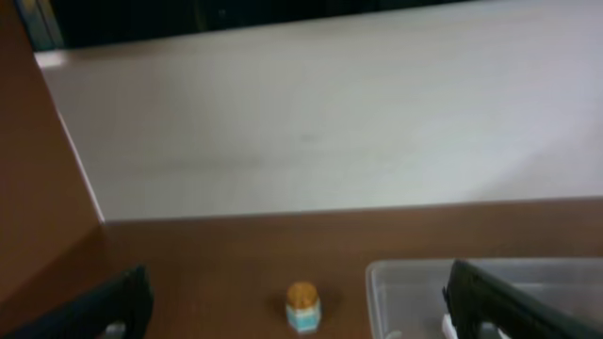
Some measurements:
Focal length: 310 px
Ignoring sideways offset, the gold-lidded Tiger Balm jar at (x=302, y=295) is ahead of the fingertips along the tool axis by 8.1 in.
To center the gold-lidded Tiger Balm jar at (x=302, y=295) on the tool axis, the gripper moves 0.1 in to the right and 9.4 in down.
